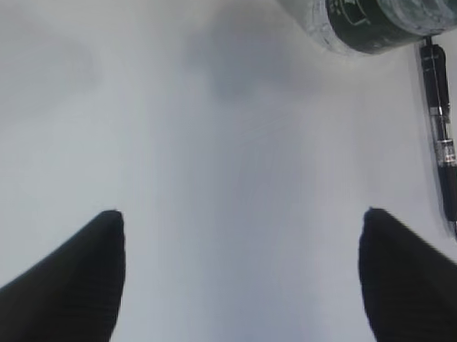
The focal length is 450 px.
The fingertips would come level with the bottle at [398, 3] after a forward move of 10.3 cm.
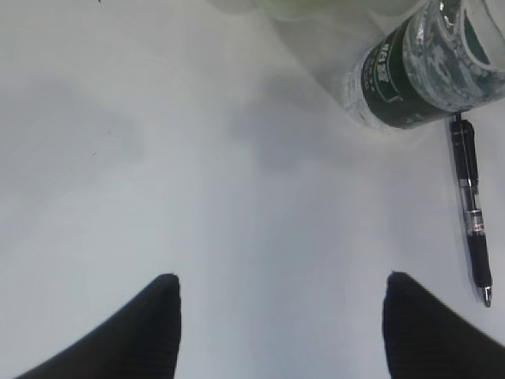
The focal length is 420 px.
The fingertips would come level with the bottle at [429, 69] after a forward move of 10.0 cm.
